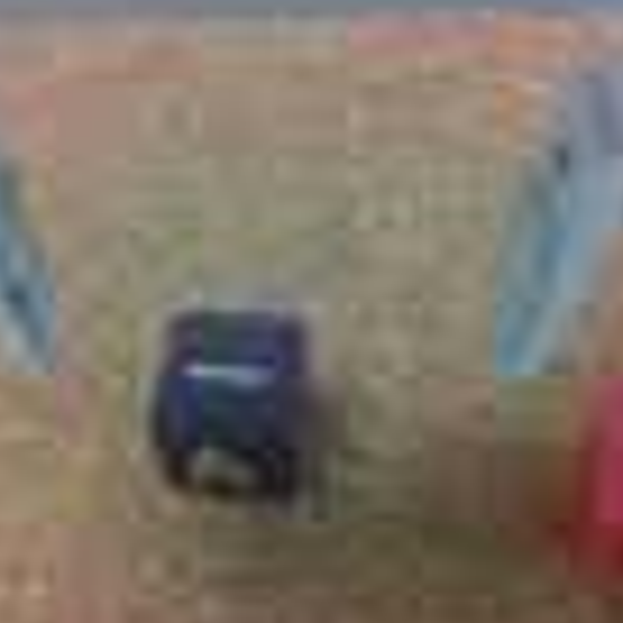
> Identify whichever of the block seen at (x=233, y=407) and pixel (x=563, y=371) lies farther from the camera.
Pixel (x=563, y=371) is the farther one.
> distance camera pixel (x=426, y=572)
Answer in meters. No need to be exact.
About 0.24 m from the camera.
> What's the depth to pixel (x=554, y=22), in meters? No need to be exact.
Estimated at 0.35 m.
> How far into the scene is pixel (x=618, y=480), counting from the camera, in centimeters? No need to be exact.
Maybe 22 cm.
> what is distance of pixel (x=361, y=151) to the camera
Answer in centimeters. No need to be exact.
About 32 cm from the camera.
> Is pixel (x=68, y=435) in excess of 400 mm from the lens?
no
